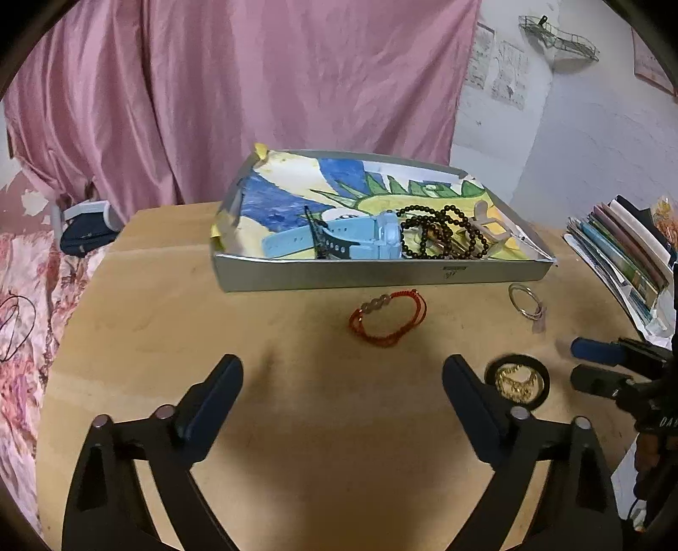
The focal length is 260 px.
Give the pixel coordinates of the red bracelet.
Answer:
(387,318)

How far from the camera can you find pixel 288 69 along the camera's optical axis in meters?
0.534

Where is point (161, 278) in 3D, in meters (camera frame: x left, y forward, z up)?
(0.154, 0.185, 0.006)

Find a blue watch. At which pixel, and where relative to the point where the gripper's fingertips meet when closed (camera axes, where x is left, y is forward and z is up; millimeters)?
[334, 242], offset (4, 68, 69)

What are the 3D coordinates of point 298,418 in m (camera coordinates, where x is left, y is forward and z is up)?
(0.023, 0.129, -0.073)

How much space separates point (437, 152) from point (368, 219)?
0.716m

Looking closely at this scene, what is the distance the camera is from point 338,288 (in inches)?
7.89

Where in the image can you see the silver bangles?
(525, 301)

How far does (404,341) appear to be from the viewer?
6.85 inches

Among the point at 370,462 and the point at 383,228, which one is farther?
the point at 383,228

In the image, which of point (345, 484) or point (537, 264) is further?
point (537, 264)

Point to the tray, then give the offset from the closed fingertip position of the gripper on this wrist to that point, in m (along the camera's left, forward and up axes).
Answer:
[381,276], offset (-0.031, 0.063, 0.042)

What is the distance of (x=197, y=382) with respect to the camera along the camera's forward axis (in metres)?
0.133

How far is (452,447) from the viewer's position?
0.122m

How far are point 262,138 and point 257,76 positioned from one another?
0.680 feet

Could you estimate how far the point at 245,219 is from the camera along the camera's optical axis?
231mm

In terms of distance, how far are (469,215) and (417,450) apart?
312 mm

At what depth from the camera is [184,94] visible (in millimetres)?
462

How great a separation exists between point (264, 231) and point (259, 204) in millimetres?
53

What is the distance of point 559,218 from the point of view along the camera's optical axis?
75.5cm

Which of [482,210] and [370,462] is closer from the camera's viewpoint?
[370,462]
